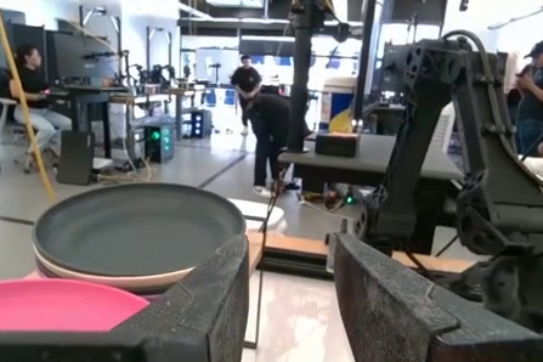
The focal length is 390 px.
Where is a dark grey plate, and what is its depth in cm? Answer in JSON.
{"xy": [135, 230], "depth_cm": 41.2}
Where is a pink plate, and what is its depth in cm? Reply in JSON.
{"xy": [16, 304], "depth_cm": 25.6}
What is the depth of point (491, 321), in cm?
6.1
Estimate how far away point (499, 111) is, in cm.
41.9
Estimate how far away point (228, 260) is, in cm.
8.9
